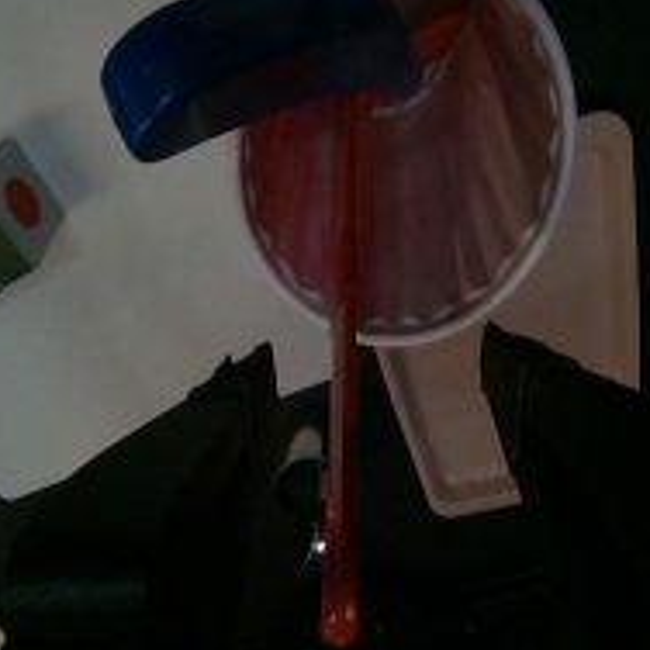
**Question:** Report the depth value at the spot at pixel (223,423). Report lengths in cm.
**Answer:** 10.3

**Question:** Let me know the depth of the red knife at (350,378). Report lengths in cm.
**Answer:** 14.7

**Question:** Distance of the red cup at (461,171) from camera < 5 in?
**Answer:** No

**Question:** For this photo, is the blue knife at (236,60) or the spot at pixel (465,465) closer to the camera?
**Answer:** blue knife at (236,60)

